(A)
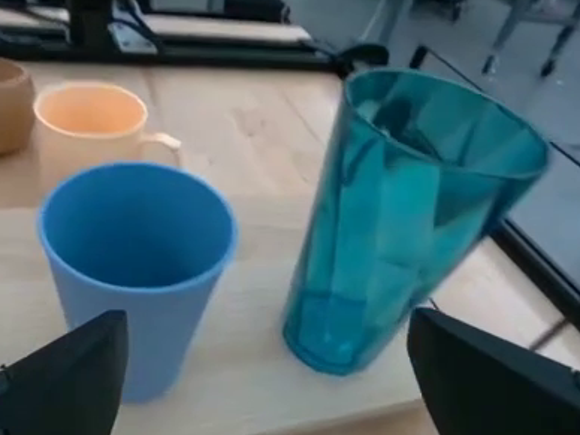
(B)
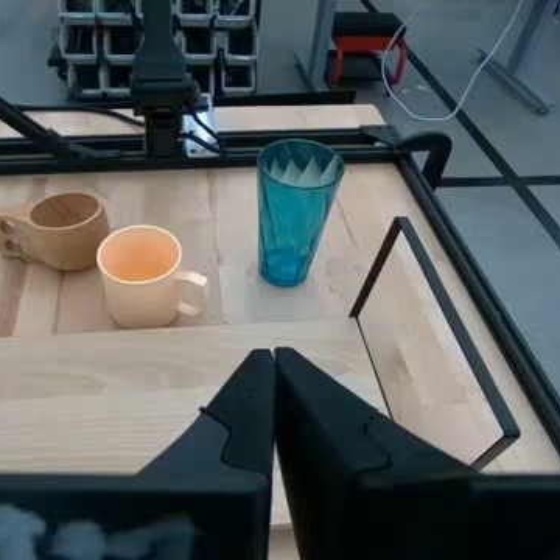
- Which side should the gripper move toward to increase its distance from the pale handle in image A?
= right
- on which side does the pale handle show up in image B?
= left
